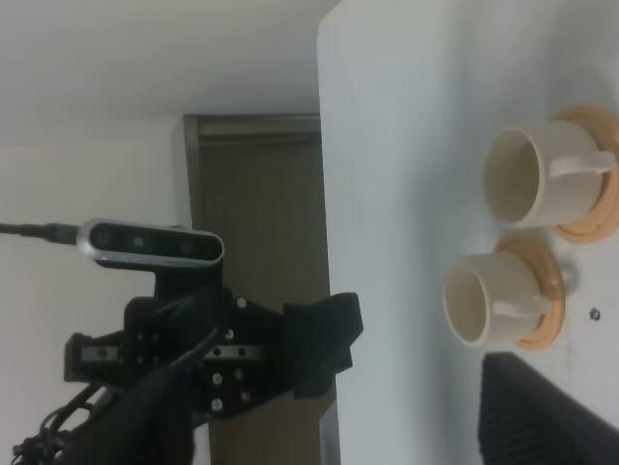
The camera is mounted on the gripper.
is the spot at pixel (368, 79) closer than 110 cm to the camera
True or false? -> True
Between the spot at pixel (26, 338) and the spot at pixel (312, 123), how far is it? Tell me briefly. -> Looks like 55 cm.
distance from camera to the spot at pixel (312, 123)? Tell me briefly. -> 99 cm, roughly.
